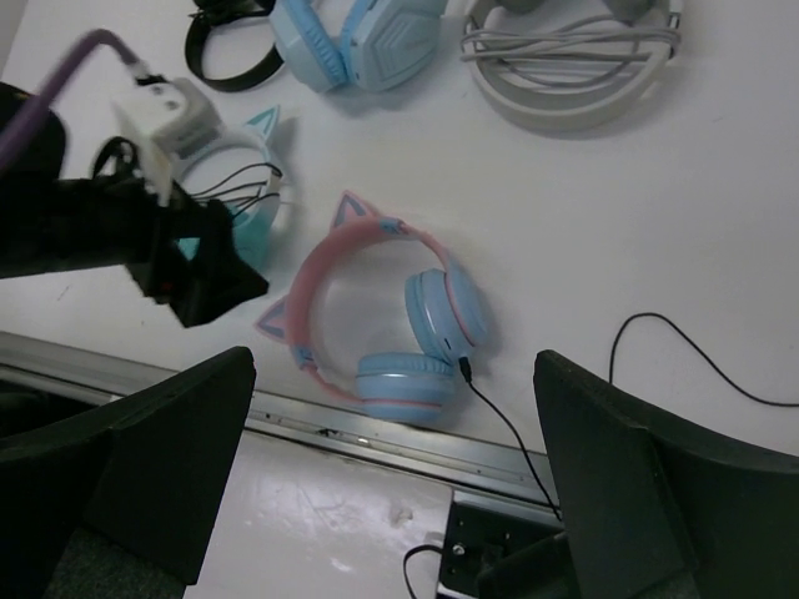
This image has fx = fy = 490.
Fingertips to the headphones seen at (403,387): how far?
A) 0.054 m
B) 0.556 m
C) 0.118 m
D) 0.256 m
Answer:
D)
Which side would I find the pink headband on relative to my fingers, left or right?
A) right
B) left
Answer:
B)
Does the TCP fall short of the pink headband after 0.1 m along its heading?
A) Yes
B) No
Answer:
A)
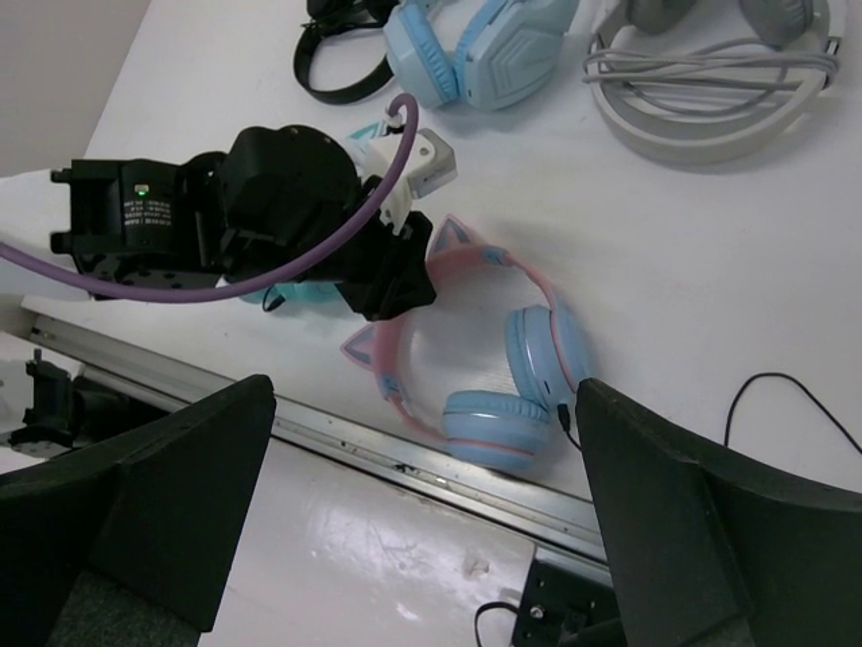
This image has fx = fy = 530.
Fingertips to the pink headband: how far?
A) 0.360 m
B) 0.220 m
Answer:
A)
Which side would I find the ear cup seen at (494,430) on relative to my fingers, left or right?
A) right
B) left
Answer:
A)
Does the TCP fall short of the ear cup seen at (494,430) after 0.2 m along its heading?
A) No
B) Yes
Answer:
A)
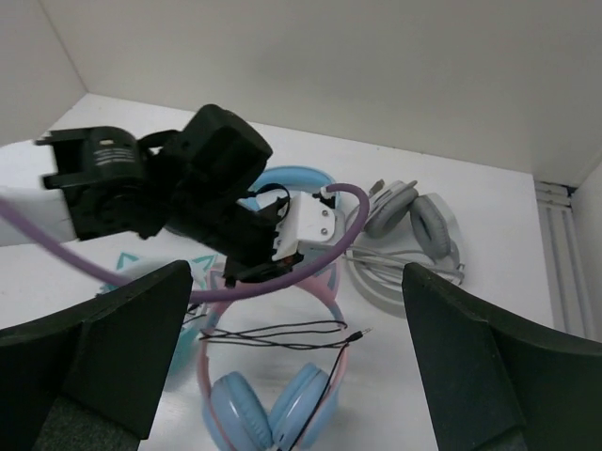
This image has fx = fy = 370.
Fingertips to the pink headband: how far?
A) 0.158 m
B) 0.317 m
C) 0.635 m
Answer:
B)
